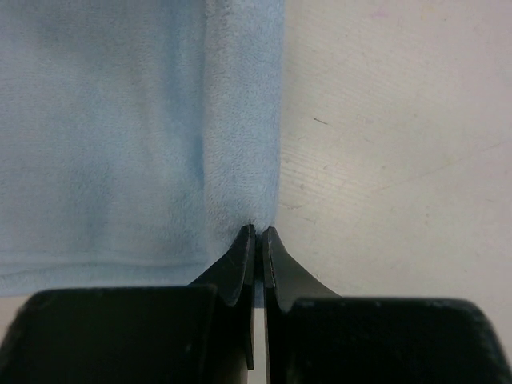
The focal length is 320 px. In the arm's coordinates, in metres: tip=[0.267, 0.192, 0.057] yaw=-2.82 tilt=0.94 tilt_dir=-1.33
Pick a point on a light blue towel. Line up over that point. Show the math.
Light blue towel: at (139, 106)
Going straight down, the gripper lands at: (251, 230)
Error right in the picture ≈ -0.067 m
Error up in the picture ≈ 0.072 m
Picture right, in the arm's axes = (cos(yaw), sin(yaw)) = (cos(-2.82), sin(-2.82)) = (-0.949, -0.316)
Picture up, in the arm's axes = (-sin(yaw), cos(yaw)) = (0.316, -0.949)
Move = error right · picture right + error up · picture up = -0.067 · (-0.949, -0.316) + 0.072 · (0.316, -0.949) = (0.086, -0.047) m
Target = tip + move = (0.267, 0.192) + (0.086, -0.047) = (0.353, 0.145) m
Length of the move = √(0.086² + (-0.047)²) = 0.098 m
Lined up to begin with (within 0.02 m)? 0.098 ≥ 0.02, so no
